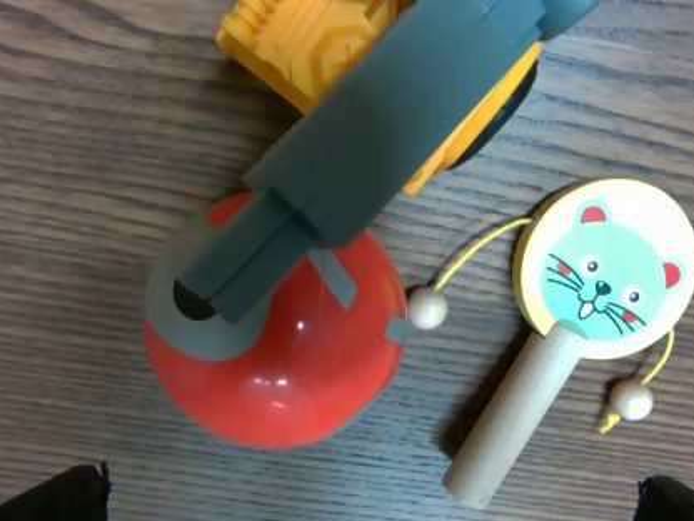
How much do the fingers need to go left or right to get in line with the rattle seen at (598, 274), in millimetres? right 61
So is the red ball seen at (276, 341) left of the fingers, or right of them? left
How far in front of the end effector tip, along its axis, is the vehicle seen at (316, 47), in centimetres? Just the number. 2.6
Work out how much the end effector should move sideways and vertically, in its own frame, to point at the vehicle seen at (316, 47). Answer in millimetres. left 9 / up 71
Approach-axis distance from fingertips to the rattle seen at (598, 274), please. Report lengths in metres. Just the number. 0.065
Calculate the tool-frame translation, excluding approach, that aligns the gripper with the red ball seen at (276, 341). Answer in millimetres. left 18 / up 22
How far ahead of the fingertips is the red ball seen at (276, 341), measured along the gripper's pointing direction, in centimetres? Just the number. 1.6
